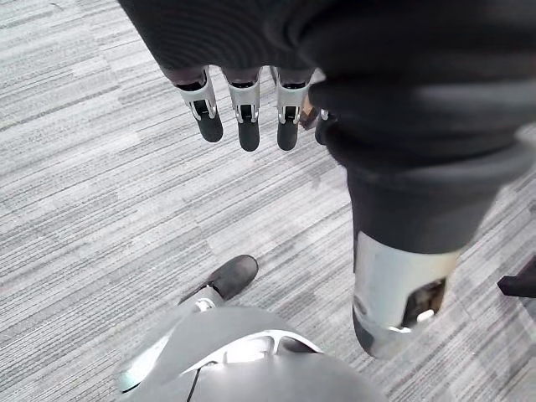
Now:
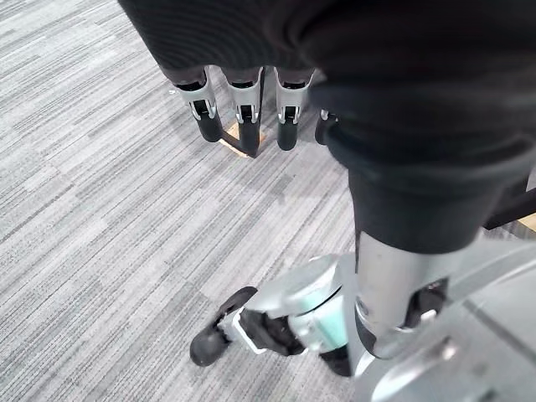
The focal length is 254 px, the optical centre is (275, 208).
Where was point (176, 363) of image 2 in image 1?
[162, 296]
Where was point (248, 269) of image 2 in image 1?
[258, 238]
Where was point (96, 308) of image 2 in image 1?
[106, 217]
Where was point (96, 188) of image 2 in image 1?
[141, 98]
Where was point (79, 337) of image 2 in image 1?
[83, 237]
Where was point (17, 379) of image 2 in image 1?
[14, 253]
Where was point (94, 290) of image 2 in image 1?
[109, 199]
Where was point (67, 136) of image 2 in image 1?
[128, 33]
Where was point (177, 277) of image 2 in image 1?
[190, 218]
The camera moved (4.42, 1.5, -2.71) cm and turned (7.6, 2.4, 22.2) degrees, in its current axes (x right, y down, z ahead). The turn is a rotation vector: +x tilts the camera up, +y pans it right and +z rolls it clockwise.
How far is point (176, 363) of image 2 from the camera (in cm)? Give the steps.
Match in image 1: (162, 296)
Lens distortion: small
With the camera's turn undone = (162, 296) rotated by (-7.6, -2.4, -22.2) degrees = (193, 380)
Shift in x = 193 - 176 = 17 px
Pixels from centre = 193 - 275 = -82 px
Depth = (focal length * move right - pixels from centre * move ahead) / shift = (254 * 4.42 - (-82) * (-2.71)) / 17 = (1122.68 - 222.22) / 17 = 900.46 / 17 = 53.0 cm
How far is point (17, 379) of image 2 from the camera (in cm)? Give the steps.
Match in image 1: (14, 253)
Lens distortion: too large to triangulate
Depth ~ 48.6 cm
